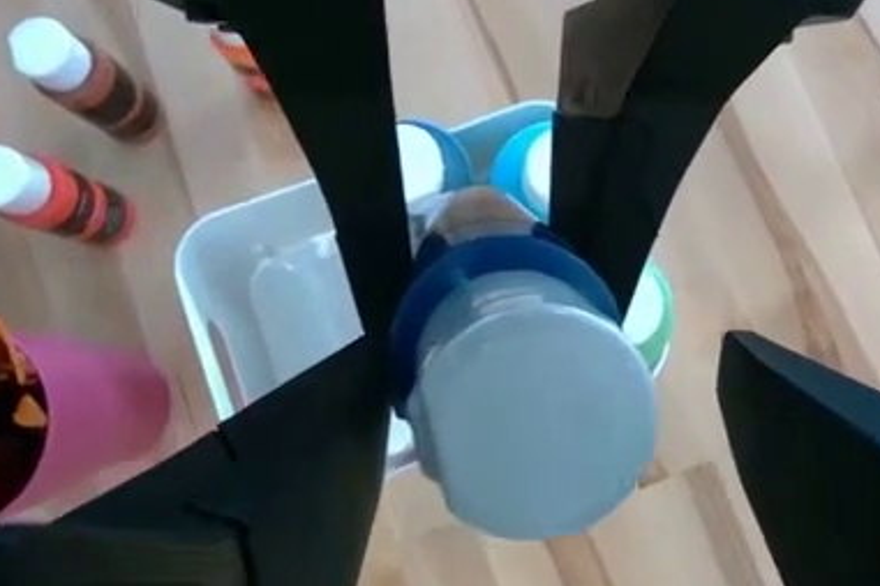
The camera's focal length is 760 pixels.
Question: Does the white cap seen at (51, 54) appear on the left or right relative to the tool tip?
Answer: Left.

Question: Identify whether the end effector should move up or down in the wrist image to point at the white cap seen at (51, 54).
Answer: Up.

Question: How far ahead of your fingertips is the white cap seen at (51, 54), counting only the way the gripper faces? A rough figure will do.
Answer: 24 centimetres.

